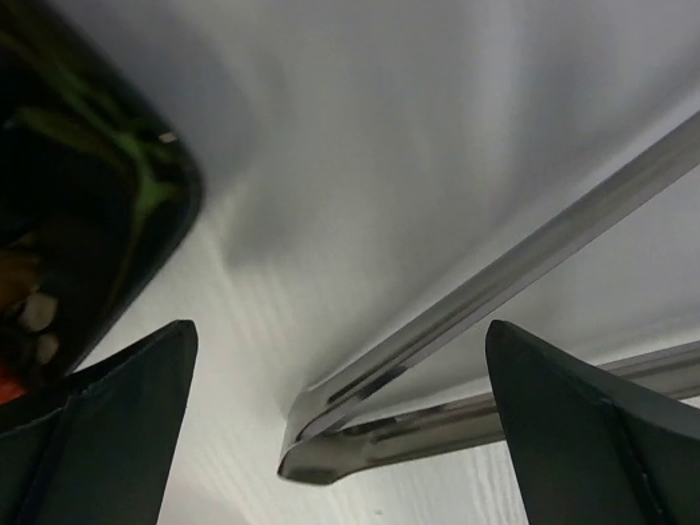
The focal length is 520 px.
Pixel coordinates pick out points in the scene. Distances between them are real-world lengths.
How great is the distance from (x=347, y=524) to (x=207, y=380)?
89mm

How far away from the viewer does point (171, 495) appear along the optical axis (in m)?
0.214

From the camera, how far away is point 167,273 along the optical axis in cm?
16.9

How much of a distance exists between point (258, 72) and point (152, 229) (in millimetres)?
51

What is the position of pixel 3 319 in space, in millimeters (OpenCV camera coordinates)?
(-113, 19, 167)

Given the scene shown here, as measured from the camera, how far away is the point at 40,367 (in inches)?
6.46

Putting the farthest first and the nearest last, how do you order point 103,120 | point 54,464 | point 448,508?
point 448,508 → point 103,120 → point 54,464

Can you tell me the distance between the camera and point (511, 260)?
6.38 inches

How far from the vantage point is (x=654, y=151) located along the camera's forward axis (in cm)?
14.6

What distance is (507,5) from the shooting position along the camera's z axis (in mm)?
132

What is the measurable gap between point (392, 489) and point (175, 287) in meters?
0.117

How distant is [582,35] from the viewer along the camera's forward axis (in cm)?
13.4

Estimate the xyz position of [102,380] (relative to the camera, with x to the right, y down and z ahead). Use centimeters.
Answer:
(-4.7, 2.3, 9.8)

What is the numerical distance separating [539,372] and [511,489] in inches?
4.59

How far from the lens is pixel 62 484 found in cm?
8.0

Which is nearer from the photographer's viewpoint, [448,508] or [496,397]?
[496,397]

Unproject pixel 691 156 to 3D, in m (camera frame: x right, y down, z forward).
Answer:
(0.096, -0.030, 0.146)

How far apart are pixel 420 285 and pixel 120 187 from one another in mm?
93

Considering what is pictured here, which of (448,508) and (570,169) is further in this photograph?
(448,508)

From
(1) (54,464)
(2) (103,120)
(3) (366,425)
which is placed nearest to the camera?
(1) (54,464)

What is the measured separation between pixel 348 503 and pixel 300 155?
0.143m

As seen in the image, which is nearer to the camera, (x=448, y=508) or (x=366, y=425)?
(x=366, y=425)

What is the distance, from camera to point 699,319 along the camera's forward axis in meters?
0.168
